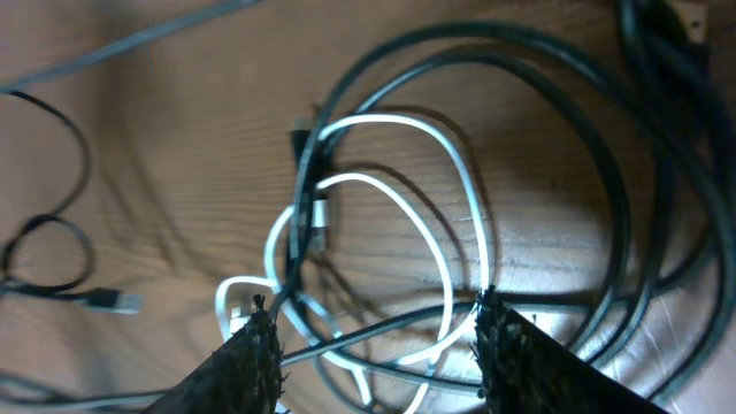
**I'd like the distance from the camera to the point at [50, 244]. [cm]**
~39.1 cm.

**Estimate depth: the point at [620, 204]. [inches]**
~4.8 in.

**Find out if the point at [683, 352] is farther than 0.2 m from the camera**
No.

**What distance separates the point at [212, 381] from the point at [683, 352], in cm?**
~13.9 cm.

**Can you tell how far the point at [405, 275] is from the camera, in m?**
~0.169 m.

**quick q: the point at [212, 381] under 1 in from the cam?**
No.

